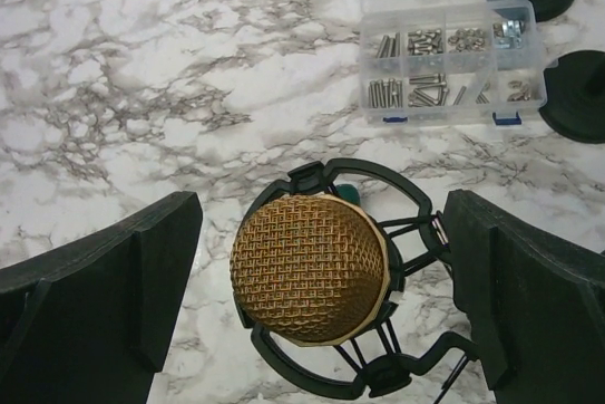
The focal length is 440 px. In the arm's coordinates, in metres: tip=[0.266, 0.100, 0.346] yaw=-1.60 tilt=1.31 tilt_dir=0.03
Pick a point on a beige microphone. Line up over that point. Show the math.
Beige microphone: at (310, 278)
Going straight down, the gripper lands at: (321, 202)
Offset right in the image ~ 0.002 m
Offset up in the image ~ -0.028 m
Image right, in the arm's axes = (cos(yaw), sin(yaw)) = (cos(-1.60), sin(-1.60)) = (-0.029, -1.000)
Image up, in the arm's axes = (-sin(yaw), cos(yaw)) = (1.000, -0.029)
Move = offset right * image right + offset up * image up = 0.002 * (-0.029, -1.000) + (-0.028) * (1.000, -0.029) = (-0.028, -0.001) m
Target = tip + move = (0.266, 0.100) + (-0.028, -0.001) = (0.238, 0.099) m
Length of the move = sqrt((-0.028)**2 + (-0.001)**2) = 0.028 m
Lined up before the move (within 0.02 m)? 0.028 >= 0.02, so no
